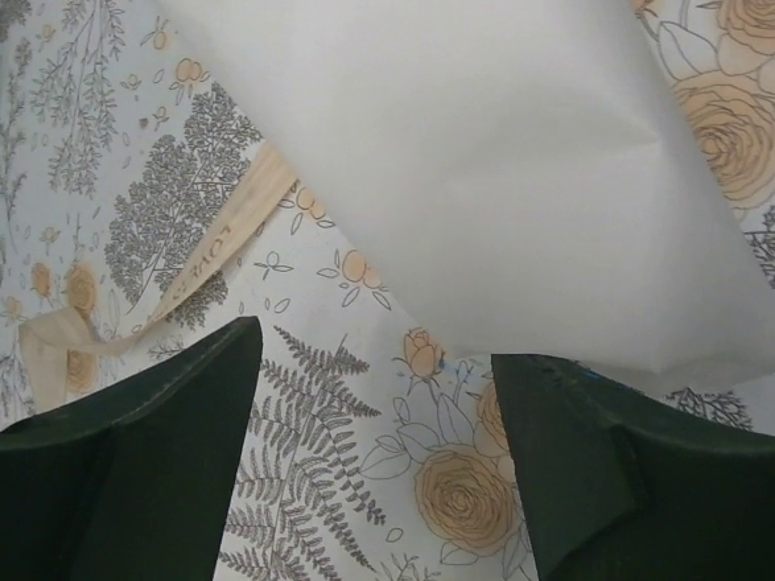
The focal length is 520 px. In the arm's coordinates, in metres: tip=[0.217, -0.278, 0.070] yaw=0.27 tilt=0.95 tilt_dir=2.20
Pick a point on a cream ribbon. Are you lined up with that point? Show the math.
Cream ribbon: pixel (56, 333)
Where the gripper would land if lowered straight down: (435, 316)
Error right in the picture ≈ -0.216 m
Error up in the picture ≈ -0.019 m
Picture right, in the arm's axes = (cos(yaw), sin(yaw)) = (cos(0.27), sin(0.27)) = (0.964, 0.267)
Picture up, in the arm's axes = (-sin(yaw), cos(yaw)) = (-0.267, 0.964)
Move = error right × picture right + error up × picture up = -0.216 × (0.964, 0.267) + (-0.019) × (-0.267, 0.964) = (-0.203, -0.076) m
New position = tip + move = (0.217, -0.278) + (-0.203, -0.076) = (0.014, -0.354) m
Length of the move = √((-0.203)² + (-0.076)²) = 0.217 m
Lined up (within 0.02 m)? 0.217 ≥ 0.02, so no
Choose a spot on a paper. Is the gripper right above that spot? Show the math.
Paper: pixel (470, 99)
Where the gripper would land if lowered straight down: (435, 316)
Error right in the picture ≈ 0.037 m
Error up in the picture ≈ 0.054 m
Picture right, in the arm's axes = (cos(yaw), sin(yaw)) = (cos(0.27), sin(0.27)) = (0.964, 0.267)
Picture up, in the arm's axes = (-sin(yaw), cos(yaw)) = (-0.267, 0.964)
Move = error right × picture right + error up × picture up = 0.037 × (0.964, 0.267) + 0.054 × (-0.267, 0.964) = (0.021, 0.062) m
New position = tip + move = (0.217, -0.278) + (0.021, 0.062) = (0.238, -0.216) m
Length of the move = √(0.021² + 0.062²) = 0.065 m
Lined up (within 0.02 m)? 0.065 ≥ 0.02, so no
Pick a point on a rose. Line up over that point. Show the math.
Rose: pixel (464, 501)
Where the gripper would land if lowered straight down: (435, 316)
Error right in the picture ≈ 0.011 m
Error up in the picture ≈ -0.068 m
Picture right, in the arm's axes = (cos(yaw), sin(yaw)) = (cos(0.27), sin(0.27)) = (0.964, 0.267)
Picture up, in the arm's axes = (-sin(yaw), cos(yaw)) = (-0.267, 0.964)
Move = error right × picture right + error up × picture up = 0.011 × (0.964, 0.267) + (-0.068) × (-0.267, 0.964) = (0.029, -0.063) m
New position = tip + move = (0.217, -0.278) + (0.029, -0.063) = (0.246, -0.341) m
Length of the move = √(0.029² + (-0.063)²) = 0.069 m
Lined up to begin with (within 0.02 m)? 0.069 ≥ 0.02, so no
